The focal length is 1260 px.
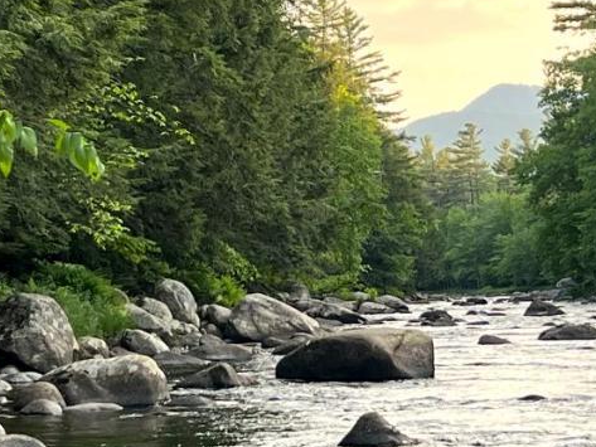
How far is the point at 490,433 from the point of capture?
12006mm

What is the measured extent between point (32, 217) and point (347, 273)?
35.7 m

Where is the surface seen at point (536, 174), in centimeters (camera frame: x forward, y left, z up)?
(6338, -1209, 249)

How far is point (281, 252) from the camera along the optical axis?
37309 millimetres

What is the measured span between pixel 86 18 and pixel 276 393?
664 cm

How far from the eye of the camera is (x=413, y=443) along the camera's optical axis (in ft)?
37.4

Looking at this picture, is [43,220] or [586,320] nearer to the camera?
[43,220]

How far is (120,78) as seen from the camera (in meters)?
27.7

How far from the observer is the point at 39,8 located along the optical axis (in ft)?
58.6

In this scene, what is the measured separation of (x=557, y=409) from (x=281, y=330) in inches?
566

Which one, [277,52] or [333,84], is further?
[333,84]

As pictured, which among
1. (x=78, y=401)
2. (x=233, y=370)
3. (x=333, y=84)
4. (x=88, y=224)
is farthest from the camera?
(x=333, y=84)

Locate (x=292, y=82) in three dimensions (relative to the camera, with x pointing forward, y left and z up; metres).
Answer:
(40.04, 0.15, 4.48)

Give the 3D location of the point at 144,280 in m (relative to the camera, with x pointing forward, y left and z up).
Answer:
(29.52, 3.55, -1.32)

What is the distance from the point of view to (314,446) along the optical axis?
1146 centimetres

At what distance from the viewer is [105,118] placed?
85.1 ft

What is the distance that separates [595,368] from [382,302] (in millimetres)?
32334

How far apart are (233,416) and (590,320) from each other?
21698 millimetres

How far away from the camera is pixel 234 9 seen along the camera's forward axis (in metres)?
34.8

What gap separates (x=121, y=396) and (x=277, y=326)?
41.8 ft

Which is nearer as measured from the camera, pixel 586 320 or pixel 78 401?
pixel 78 401

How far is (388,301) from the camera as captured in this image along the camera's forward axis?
167 ft

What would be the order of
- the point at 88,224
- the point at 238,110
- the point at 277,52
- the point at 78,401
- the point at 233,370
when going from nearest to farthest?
the point at 78,401 → the point at 233,370 → the point at 88,224 → the point at 238,110 → the point at 277,52
